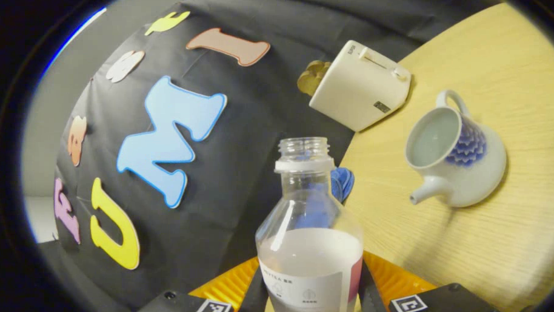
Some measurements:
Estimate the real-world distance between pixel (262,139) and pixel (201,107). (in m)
0.211 meters.

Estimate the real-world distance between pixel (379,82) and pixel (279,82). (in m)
0.321 meters.

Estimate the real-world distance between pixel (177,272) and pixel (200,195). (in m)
0.322 meters.

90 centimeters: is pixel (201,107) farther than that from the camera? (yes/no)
No.

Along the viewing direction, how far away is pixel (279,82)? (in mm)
532 millimeters.

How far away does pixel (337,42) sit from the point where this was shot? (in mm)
517 millimeters.

